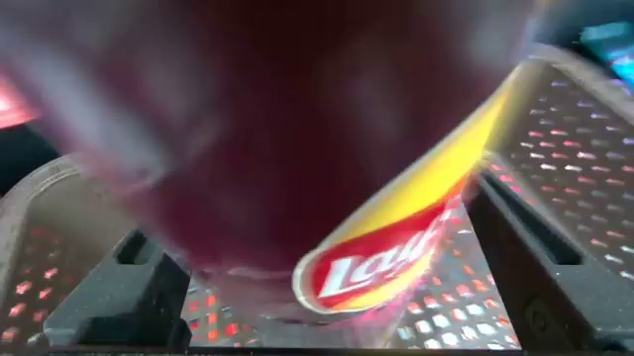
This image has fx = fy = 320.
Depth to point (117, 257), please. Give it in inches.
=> Approximately 3.1 inches
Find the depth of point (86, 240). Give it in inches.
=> Approximately 7.9 inches
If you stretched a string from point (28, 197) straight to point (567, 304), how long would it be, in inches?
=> Approximately 9.7 inches
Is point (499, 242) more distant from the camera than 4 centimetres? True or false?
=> True
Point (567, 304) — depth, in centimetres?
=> Approximately 7.0 centimetres
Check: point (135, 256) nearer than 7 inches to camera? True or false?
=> True
